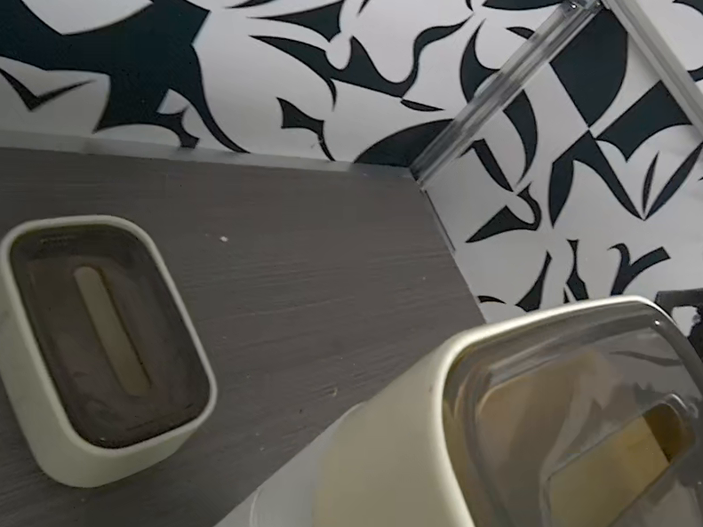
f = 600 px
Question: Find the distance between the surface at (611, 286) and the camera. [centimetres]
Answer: 86.9 cm

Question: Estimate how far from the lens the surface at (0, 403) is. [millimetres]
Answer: 547 mm

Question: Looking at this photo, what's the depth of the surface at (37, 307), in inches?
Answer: 20.7 in

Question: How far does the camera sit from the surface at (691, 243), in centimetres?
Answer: 77.0 cm

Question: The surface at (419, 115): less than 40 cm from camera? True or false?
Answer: false

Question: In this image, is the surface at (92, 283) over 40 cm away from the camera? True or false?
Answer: true

